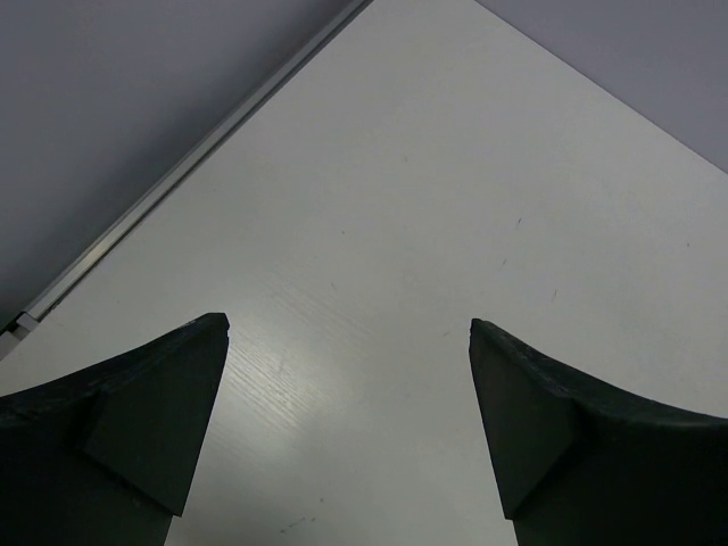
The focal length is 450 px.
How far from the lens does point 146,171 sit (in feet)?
1.462

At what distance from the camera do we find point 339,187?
1.500 feet

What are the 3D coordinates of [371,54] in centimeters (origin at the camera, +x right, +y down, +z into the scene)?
(0.9, -26.4, 52.6)

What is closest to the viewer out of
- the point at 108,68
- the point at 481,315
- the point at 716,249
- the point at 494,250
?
the point at 108,68

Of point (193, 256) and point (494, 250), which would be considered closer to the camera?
point (193, 256)

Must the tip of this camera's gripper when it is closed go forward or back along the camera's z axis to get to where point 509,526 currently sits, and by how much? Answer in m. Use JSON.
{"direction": "back", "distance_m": 0.041}

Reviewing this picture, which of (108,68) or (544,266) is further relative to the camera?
(544,266)

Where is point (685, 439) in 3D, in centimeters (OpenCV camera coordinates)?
(3.6, 1.8, 4.9)

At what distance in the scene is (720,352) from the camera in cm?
48.9

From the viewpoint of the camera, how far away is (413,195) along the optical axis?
0.472 m

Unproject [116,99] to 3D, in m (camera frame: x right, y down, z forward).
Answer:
(-0.203, -0.146, 0.363)

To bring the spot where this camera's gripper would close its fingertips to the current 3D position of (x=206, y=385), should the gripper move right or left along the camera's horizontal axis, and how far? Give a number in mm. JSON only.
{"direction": "left", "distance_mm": 40}

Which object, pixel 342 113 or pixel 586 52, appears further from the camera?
pixel 586 52

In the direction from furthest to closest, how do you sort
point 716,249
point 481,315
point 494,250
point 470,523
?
point 716,249 > point 494,250 > point 481,315 > point 470,523

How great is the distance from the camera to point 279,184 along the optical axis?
444 mm

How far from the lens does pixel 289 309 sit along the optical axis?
0.405m

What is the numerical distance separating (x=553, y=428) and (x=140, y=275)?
384 mm

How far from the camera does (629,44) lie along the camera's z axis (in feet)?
1.744

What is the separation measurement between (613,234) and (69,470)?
55.9 centimetres

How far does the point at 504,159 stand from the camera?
51.4 cm

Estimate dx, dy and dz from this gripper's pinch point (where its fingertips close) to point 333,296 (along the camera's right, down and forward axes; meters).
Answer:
(-0.022, 0.001, 0.268)

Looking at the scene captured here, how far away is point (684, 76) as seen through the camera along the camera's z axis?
1.727ft

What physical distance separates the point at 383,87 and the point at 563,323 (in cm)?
32.8

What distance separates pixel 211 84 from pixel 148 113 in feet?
0.260

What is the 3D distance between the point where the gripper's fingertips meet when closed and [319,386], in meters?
0.253

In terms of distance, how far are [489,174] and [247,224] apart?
0.893 feet

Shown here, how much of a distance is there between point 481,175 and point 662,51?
26.6 centimetres
